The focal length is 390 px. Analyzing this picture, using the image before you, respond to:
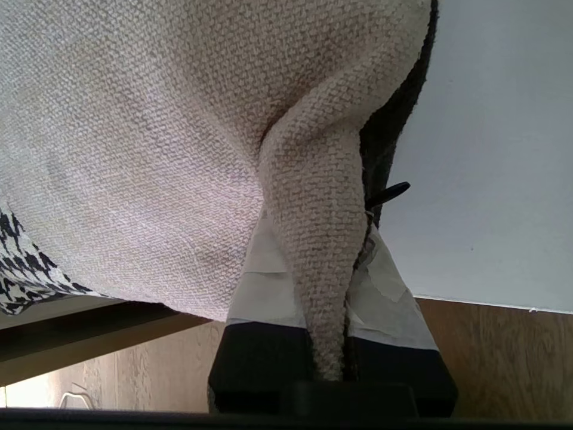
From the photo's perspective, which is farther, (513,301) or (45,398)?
(45,398)

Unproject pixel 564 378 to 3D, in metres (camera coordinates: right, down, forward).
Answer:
(0.387, 0.227, 0.545)

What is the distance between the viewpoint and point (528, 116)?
48.6cm

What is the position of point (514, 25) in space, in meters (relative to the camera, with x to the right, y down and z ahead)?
(0.281, -0.233, 0.482)

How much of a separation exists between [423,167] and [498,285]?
0.190 m

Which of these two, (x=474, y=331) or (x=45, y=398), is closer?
(x=474, y=331)

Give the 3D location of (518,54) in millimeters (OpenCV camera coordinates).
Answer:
(288, -198, 484)

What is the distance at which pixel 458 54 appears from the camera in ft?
1.723

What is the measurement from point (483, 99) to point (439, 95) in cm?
5.8

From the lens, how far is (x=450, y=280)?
1.858 ft

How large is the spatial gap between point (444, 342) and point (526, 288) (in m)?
0.183

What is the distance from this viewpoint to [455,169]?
546mm

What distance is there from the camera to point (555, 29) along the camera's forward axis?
1.503 ft

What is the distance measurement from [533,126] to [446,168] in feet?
0.371

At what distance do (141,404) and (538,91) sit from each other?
1433mm

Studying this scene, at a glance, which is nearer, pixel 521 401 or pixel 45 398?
pixel 521 401

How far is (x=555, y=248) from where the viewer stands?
48.2 centimetres

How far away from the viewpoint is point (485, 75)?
509mm

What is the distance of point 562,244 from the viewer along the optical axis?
477 mm

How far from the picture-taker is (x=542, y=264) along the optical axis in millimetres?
493

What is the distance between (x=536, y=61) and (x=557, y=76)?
3.0 centimetres
